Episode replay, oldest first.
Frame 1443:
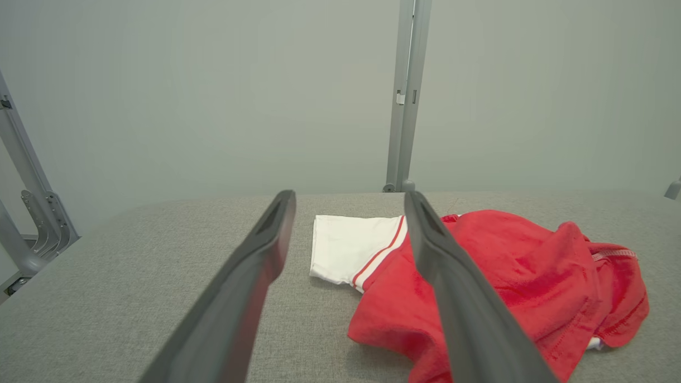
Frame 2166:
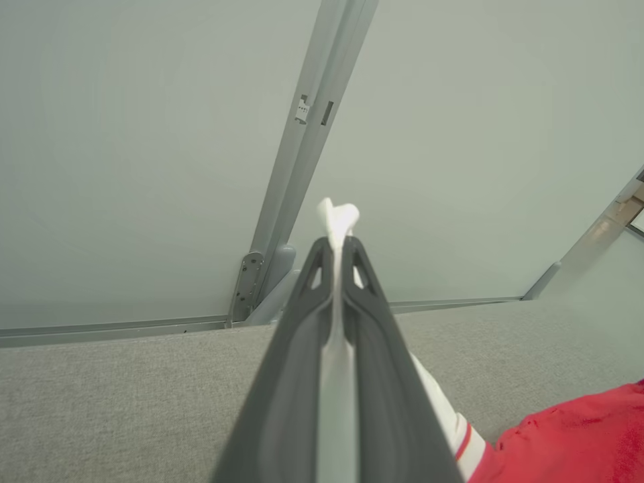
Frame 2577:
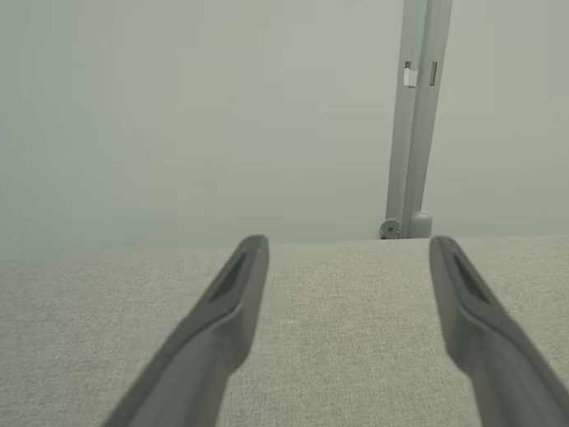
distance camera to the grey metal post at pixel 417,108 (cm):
62.3
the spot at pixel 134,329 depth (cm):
28.6
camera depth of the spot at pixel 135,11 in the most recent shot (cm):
56.1
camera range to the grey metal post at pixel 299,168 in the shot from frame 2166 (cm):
48.3
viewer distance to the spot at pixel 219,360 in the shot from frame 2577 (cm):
7.6
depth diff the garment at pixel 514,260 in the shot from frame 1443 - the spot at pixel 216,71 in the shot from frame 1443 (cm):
-39.1
